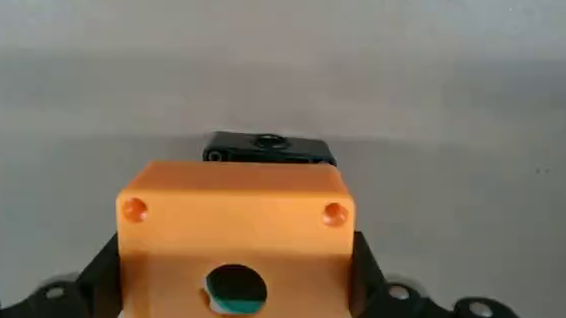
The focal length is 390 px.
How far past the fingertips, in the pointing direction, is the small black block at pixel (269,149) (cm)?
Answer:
5.7 cm.
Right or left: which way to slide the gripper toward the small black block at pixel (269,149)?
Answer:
Right.
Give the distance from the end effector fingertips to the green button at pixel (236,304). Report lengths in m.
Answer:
0.029 m.
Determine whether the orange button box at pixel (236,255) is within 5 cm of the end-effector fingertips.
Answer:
Yes.
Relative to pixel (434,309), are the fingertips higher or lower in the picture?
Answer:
Higher.
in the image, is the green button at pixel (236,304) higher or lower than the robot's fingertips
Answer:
Lower.
